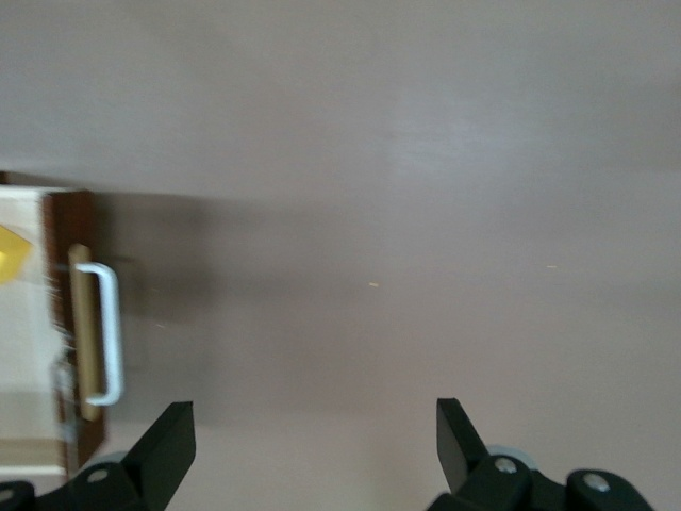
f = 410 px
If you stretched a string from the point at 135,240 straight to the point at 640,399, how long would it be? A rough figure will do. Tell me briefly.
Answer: ~77 cm
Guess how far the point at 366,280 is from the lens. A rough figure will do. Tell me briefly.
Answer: It's 58 cm away.
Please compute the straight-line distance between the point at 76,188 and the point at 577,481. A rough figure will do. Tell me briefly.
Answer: I get 65 cm.
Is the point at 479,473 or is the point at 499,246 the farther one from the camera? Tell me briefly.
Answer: That's the point at 499,246.
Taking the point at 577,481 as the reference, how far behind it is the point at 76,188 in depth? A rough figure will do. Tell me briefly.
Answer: About 47 cm further away.
